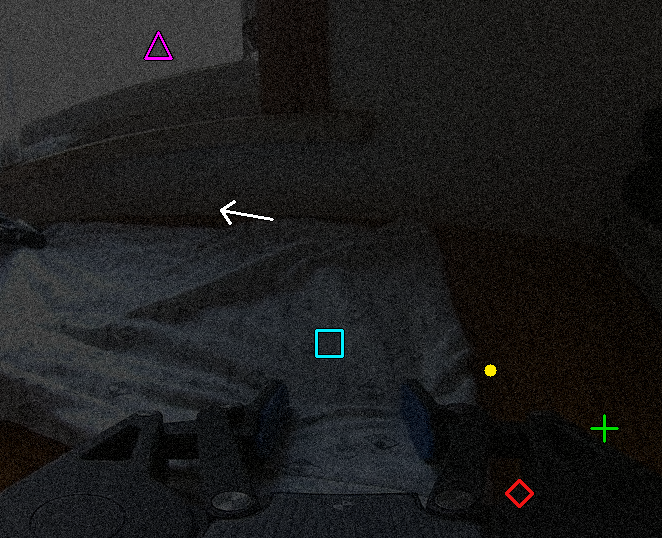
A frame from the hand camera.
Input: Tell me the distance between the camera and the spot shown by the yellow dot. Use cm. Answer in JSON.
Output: {"value_cm": 19.9}
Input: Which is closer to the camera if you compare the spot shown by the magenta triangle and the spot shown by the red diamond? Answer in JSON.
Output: {"value": "spot shown by the red diamond"}
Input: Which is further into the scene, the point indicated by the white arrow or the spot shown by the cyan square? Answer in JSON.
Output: {"value": "point indicated by the white arrow"}
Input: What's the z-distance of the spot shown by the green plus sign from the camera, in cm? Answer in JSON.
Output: {"value_cm": 15.2}
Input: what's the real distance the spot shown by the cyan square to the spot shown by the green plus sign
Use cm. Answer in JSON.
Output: {"value_cm": 16.0}
